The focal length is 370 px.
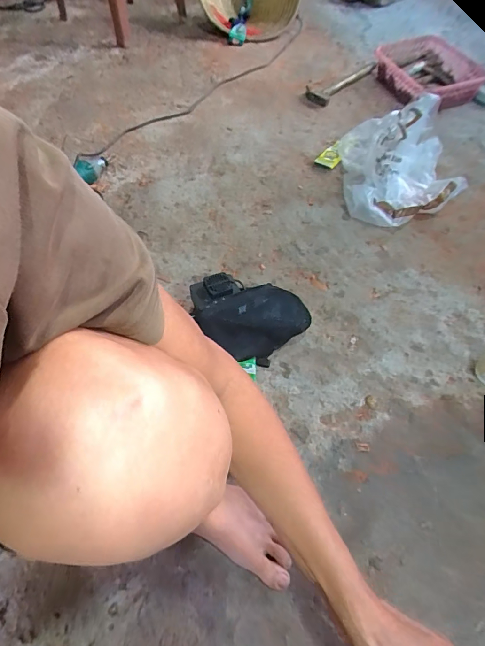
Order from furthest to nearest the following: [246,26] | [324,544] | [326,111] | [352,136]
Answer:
[246,26] → [326,111] → [352,136] → [324,544]

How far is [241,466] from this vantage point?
326mm

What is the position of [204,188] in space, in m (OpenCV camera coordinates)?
(-0.094, -0.328, 0.893)

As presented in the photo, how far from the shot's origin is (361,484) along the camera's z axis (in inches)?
20.05

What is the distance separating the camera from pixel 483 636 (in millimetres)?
397

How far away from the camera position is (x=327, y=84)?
1.146 metres

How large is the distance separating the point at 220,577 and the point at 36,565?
0.797 feet

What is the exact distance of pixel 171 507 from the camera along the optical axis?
0.136 metres

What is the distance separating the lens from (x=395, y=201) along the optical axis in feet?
2.565

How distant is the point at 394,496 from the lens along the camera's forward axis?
1.632ft

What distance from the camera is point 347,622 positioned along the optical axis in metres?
0.282

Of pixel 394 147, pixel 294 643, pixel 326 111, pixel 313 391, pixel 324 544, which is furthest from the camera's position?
pixel 326 111

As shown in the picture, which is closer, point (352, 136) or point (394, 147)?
point (394, 147)

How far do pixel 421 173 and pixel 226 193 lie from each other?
1.507 feet

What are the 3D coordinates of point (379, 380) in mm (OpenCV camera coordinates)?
(226, 95, 602)

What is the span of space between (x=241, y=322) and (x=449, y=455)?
1.171ft

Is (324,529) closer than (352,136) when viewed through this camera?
Yes

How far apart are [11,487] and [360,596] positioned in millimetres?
288

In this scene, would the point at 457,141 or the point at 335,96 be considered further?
the point at 335,96

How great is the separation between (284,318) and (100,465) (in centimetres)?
50.6

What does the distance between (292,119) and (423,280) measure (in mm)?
645

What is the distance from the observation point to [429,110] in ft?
2.531

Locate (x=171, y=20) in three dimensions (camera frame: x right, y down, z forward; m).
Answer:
(-0.258, -1.103, 1.332)
